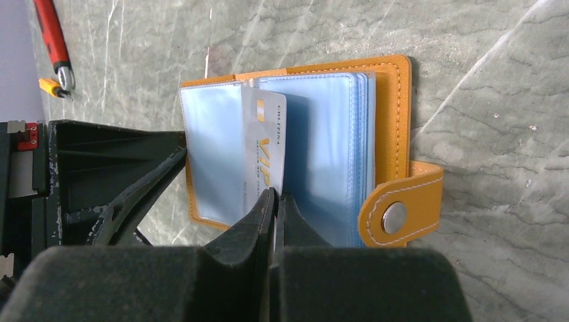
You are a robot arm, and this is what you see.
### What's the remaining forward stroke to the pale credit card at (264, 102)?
Looks like 0.030m.

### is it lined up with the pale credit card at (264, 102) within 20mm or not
Nope.

